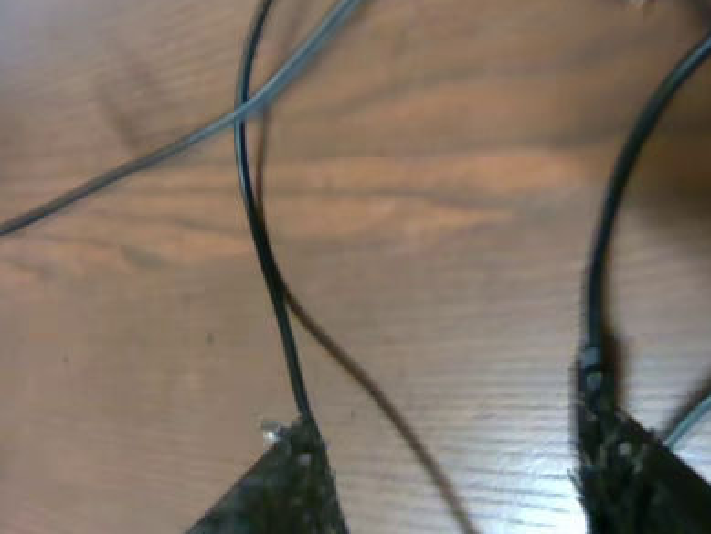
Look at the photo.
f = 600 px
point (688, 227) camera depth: 6.2 inches
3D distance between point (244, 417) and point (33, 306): 6.7 inches
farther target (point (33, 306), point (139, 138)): Point (33, 306)
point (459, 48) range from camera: 7.9 inches
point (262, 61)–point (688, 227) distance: 7.2 inches
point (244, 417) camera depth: 10.2 inches
